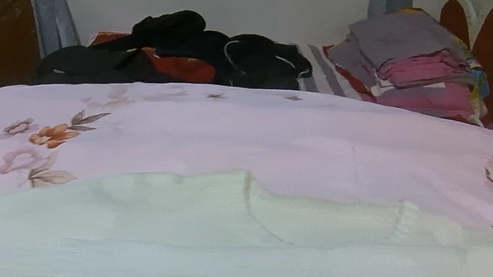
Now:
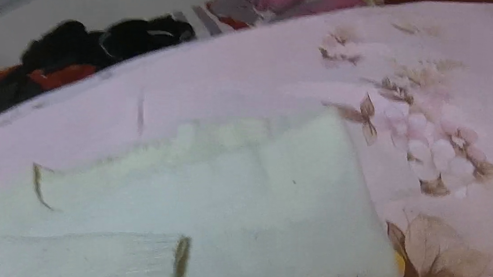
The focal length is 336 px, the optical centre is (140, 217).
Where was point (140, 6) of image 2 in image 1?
[260, 24]
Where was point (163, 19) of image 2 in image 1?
[289, 47]
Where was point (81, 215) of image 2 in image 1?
[321, 261]
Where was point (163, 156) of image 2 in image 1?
[392, 226]
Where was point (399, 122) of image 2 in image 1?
out of view
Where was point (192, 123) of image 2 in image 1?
[411, 201]
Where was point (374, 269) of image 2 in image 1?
out of view
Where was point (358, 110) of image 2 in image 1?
out of view
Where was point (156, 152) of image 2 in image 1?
[384, 218]
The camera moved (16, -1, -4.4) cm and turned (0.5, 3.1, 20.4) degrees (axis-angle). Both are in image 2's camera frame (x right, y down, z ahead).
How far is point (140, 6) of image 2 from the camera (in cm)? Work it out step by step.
Match in image 1: (260, 24)
Lens distortion: too large to triangulate
Depth by eye ≈ 155.0 cm
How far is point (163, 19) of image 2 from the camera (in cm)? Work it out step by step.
Match in image 1: (289, 47)
Lens distortion: too large to triangulate
Depth by eye ≈ 111.4 cm
